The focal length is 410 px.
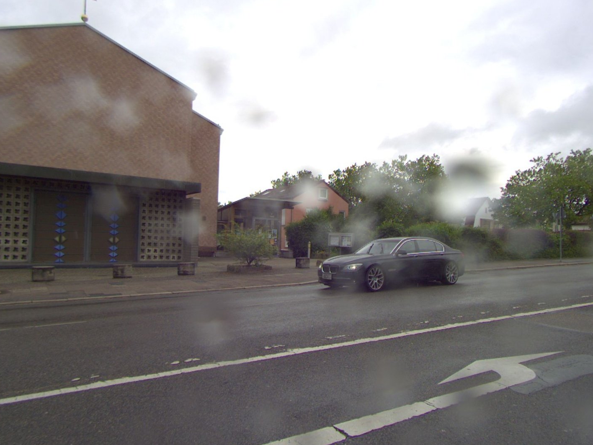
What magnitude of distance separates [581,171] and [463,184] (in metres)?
14.7

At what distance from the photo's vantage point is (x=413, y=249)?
12183mm

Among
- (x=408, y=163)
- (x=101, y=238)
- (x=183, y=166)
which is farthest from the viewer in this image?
(x=408, y=163)

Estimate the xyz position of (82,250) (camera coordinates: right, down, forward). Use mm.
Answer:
(-9633, 1224, 18128)

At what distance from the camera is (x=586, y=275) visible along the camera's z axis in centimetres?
1424

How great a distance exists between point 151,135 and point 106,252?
7756 millimetres

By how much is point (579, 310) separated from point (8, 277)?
1438 centimetres

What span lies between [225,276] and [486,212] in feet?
227

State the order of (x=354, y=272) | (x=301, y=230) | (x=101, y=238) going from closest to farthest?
(x=354, y=272)
(x=101, y=238)
(x=301, y=230)

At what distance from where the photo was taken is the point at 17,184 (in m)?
16.6

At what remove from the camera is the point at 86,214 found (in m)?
18.2

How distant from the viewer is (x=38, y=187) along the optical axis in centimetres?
1716

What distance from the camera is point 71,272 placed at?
14.1m

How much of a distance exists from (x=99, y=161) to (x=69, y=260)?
666 centimetres

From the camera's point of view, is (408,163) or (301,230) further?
(408,163)

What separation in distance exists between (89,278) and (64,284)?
1.07 metres

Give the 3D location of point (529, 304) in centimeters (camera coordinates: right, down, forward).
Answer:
(456, 156, 828)

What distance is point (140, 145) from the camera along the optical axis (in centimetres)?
2306

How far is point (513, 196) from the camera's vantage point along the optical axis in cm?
5135

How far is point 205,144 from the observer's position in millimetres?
28007

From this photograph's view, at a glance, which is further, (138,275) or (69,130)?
(69,130)

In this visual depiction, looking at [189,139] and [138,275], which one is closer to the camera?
[138,275]

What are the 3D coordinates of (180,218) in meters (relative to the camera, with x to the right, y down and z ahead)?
(-5.87, -0.20, 20.61)
